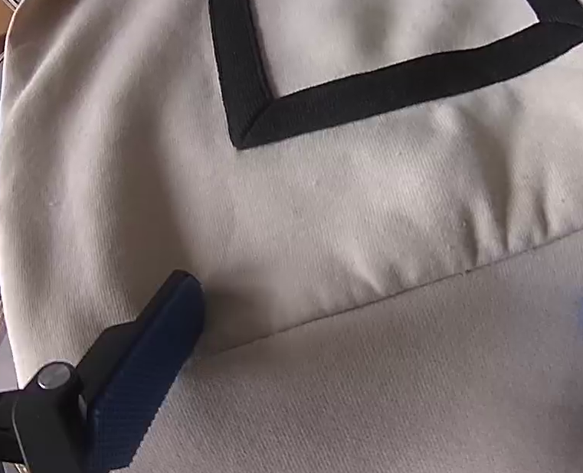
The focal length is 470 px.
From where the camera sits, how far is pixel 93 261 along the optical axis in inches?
4.82

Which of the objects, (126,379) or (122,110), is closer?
(126,379)

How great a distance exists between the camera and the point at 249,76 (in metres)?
0.141

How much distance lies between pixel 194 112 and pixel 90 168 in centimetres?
3.7

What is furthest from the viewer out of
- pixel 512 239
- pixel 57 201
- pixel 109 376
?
pixel 57 201

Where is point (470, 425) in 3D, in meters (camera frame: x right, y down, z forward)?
(0.038, 0.045, 0.098)

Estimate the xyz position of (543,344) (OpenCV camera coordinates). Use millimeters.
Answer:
(58, 28, 99)

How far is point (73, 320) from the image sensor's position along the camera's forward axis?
0.116 meters

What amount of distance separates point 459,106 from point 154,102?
3.71 inches

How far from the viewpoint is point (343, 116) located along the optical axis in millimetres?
129

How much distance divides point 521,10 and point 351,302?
0.354 feet

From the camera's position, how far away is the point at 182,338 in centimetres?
10.4

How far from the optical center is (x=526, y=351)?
0.325ft

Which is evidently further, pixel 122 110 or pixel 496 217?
pixel 122 110

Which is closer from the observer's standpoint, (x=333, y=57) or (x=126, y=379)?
(x=126, y=379)

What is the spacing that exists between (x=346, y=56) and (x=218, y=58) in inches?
1.68

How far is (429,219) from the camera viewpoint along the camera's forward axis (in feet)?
0.361

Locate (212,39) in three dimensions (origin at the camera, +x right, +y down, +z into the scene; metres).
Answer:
(-0.029, -0.066, 0.150)

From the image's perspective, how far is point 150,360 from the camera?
0.091m

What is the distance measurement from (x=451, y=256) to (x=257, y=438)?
0.209 ft

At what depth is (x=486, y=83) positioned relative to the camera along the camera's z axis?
0.401 feet

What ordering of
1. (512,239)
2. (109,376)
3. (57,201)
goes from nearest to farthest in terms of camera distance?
1. (109,376)
2. (512,239)
3. (57,201)

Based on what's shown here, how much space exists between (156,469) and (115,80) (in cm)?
12.0
